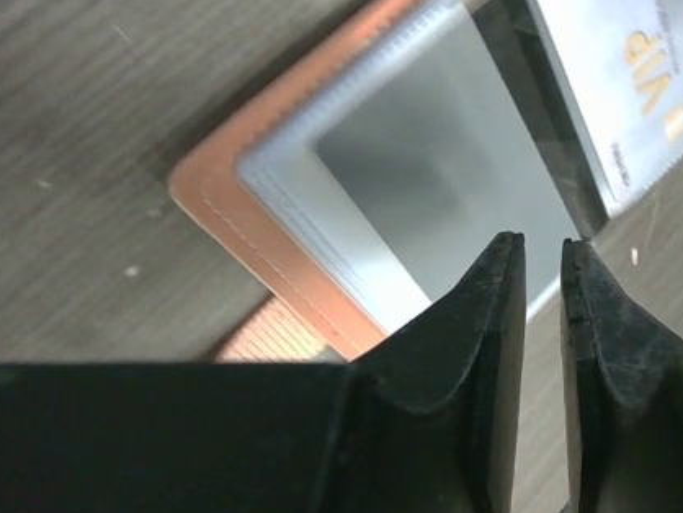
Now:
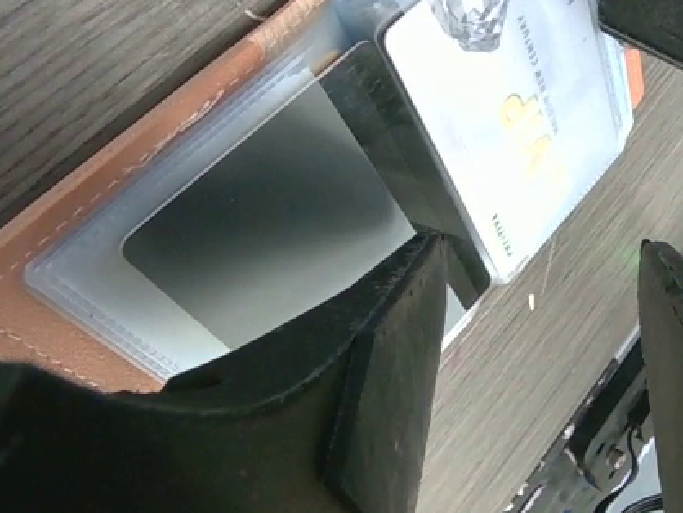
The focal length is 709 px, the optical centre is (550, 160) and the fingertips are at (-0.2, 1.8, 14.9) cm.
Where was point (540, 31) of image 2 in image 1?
out of view
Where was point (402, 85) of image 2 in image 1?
[541, 18]
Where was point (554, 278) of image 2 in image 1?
[657, 236]
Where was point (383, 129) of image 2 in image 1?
[522, 63]
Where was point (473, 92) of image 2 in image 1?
[602, 26]
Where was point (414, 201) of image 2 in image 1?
[546, 132]
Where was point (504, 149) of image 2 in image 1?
[627, 82]
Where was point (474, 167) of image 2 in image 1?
[598, 97]
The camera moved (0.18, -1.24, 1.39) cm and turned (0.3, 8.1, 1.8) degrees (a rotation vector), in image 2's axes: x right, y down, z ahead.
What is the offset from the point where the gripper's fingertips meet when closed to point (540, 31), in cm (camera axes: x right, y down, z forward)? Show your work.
Same point in image 1: out of view, so can't triangulate
Depth by eye ~ 16.0 cm
Right of the camera = (x - centre x) * depth / focal length = (540 - 550) * 16.0 / 709 = -0.2 cm
Down from the camera = (y - centre y) * depth / focal length = (31 - 160) * 16.0 / 709 = -2.9 cm
Offset = (right, down, depth) - fingertips = (-0.2, -2.9, 16.0) - (-0.2, 1.8, 14.9) = (0.0, -4.7, 1.1) cm
Between the fingers? no
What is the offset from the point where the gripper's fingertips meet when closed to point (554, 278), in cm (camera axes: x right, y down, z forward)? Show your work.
Same point in image 1: (657, 236)
Lens distortion: small
Corrected for the turn = (657, 236) rotated by (-0.3, -8.1, -1.8) degrees = (558, 237)
Parallax in y = 237 - 278 = -41 px
Pixels from centre = 237 - 160 = 77 px
Depth = (focal length * move down - pixels from centre * move ahead) / parallax = (709 * (-1.24) - 77 * 1.39) / (-41) = (-879.16 - 107.03) / (-41) = -986.19 / (-41) = 24.1 cm
Right of the camera = (x - centre x) * depth / focal length = (554 - 550) * 24.1 / 709 = 0.1 cm
Down from the camera = (y - centre y) * depth / focal length = (278 - 160) * 24.1 / 709 = 4.0 cm
Offset = (right, down, depth) - fingertips = (0.1, 4.0, 24.1) - (-0.2, 1.8, 14.9) = (0.3, 2.2, 9.2) cm
Between the fingers? no
